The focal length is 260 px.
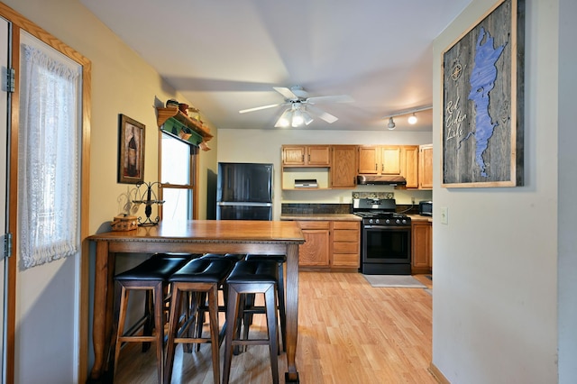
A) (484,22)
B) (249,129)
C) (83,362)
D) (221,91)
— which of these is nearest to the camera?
(484,22)

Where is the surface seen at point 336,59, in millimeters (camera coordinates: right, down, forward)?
(409, -1119, 2207)

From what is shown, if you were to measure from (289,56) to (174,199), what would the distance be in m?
2.14

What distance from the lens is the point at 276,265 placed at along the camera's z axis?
196 cm

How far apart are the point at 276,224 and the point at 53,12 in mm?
1960

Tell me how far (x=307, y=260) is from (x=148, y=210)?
2.64 metres

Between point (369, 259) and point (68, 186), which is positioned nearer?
point (68, 186)

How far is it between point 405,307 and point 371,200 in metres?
2.11

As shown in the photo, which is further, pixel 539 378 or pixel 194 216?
pixel 194 216

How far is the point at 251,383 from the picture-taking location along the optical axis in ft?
5.67

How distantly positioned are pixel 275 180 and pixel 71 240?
11.1ft

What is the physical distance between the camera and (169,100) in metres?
2.58

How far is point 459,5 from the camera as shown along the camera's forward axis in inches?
60.9

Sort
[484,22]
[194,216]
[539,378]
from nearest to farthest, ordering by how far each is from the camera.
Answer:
[539,378]
[484,22]
[194,216]

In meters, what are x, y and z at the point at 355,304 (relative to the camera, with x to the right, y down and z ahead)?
(0.77, 1.29, 3.00)

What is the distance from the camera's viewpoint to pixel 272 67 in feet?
7.61

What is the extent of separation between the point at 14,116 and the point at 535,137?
2321 mm

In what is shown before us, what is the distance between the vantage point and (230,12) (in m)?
1.62

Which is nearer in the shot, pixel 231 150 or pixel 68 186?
pixel 68 186

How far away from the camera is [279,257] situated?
222 centimetres

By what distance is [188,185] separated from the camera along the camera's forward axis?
139 inches

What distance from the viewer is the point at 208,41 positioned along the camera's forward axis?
1950 mm

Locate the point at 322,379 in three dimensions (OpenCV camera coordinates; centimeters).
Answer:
(23, 128, 178)
